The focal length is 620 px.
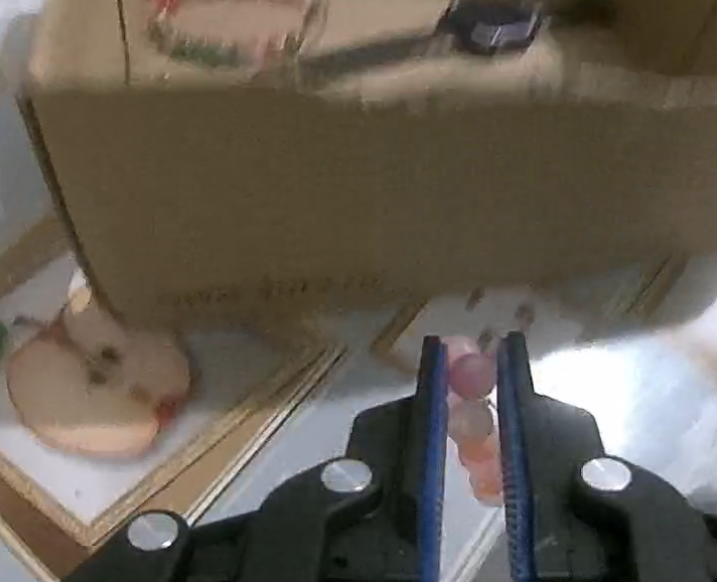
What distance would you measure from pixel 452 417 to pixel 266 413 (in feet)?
0.312

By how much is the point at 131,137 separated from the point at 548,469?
10.7cm

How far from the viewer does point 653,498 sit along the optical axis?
0.071 metres

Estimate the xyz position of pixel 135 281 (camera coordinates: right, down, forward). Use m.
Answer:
(-0.068, -0.001, 0.180)

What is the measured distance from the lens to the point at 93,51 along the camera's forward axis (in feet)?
0.557

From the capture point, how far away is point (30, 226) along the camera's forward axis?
0.730 feet

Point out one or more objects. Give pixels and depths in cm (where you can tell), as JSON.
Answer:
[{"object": "green-and-pink bead bracelet", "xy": [237, 25]}, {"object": "open cardboard box", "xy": [443, 176], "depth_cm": 16.1}, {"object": "dark wristwatch", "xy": [493, 25], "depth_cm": 29.9}]

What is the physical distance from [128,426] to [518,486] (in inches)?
5.84

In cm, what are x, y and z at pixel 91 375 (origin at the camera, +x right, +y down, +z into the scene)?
(-9.2, 3.0, 19.8)

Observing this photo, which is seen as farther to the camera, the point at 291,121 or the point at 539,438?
the point at 291,121

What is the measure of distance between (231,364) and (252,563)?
0.463ft

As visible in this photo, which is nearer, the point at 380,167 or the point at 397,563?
the point at 397,563

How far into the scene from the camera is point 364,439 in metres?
0.094

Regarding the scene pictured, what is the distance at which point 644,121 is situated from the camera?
6.04 inches

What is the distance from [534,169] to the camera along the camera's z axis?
0.541ft

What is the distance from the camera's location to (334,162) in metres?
0.147

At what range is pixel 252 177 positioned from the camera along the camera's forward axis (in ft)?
0.484

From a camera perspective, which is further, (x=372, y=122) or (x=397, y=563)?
(x=372, y=122)
